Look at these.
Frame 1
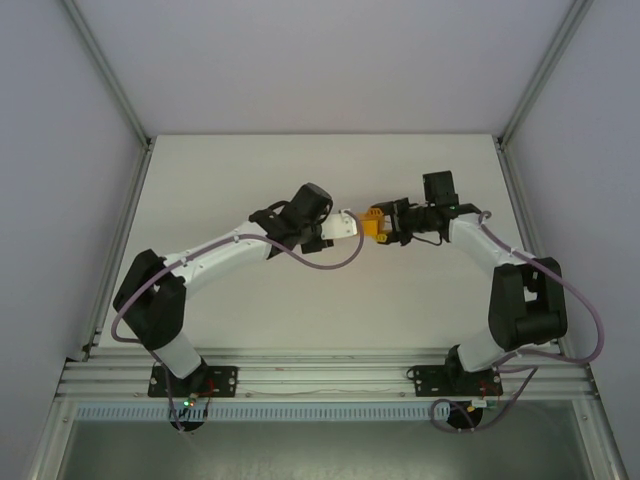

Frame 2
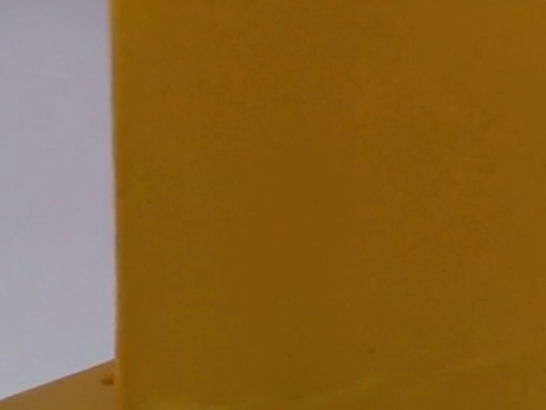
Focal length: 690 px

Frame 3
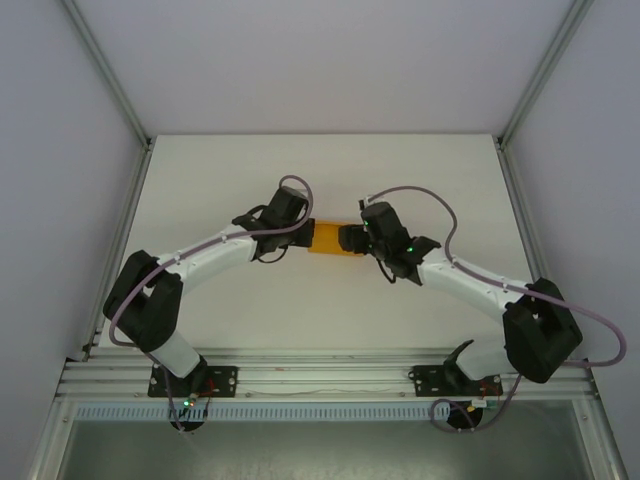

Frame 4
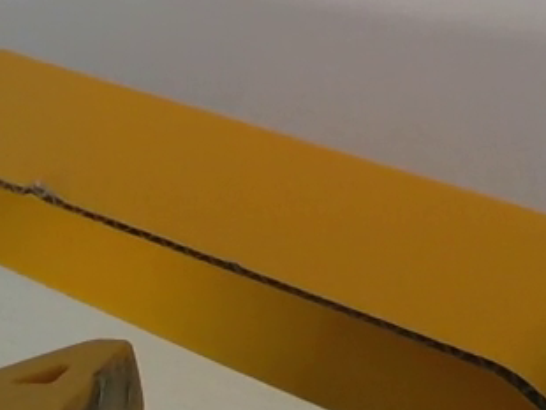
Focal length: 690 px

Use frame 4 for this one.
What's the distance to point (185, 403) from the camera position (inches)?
9.5

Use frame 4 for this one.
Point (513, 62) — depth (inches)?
9.0

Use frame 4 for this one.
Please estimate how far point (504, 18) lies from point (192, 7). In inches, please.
5.0

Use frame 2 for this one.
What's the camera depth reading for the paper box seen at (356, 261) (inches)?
2.4

